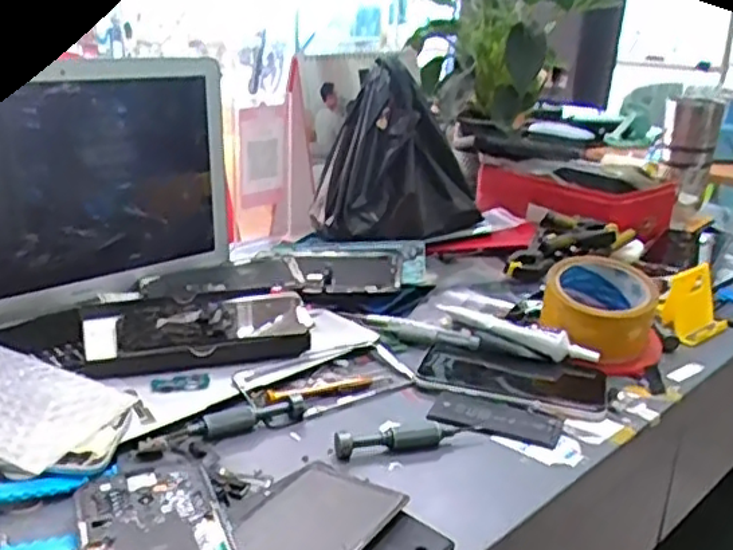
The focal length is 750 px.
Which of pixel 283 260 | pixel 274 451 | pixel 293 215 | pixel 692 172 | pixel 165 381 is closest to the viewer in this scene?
pixel 274 451

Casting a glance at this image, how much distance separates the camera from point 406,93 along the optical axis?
84.0 cm

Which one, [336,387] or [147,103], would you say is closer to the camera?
[336,387]

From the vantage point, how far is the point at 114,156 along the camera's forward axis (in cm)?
209.6

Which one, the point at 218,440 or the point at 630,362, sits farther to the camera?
the point at 630,362

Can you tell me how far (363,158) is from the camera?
82.8 centimetres

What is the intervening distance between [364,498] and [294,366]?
19.5 cm

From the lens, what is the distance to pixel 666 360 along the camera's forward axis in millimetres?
671

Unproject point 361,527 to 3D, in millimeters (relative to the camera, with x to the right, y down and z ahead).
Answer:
(-3, 137, 408)

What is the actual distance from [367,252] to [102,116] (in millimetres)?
1473

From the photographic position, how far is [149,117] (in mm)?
2000

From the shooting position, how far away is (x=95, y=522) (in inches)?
15.84

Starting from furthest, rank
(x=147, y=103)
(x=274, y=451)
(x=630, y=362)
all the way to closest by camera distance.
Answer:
(x=147, y=103), (x=630, y=362), (x=274, y=451)

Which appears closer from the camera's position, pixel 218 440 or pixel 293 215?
pixel 218 440

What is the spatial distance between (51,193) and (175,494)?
1944mm

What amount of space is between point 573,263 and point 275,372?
0.979ft

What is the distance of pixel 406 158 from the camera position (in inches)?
32.60

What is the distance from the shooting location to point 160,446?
19.84 inches

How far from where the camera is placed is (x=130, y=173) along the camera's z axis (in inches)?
83.51

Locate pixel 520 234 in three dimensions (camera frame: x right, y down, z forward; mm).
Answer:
(182, -48, 888)

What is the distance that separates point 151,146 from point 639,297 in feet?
5.408

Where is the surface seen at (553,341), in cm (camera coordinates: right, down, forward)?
(15.8, 5.6, 63.6)

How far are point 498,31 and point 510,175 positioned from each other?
242 millimetres
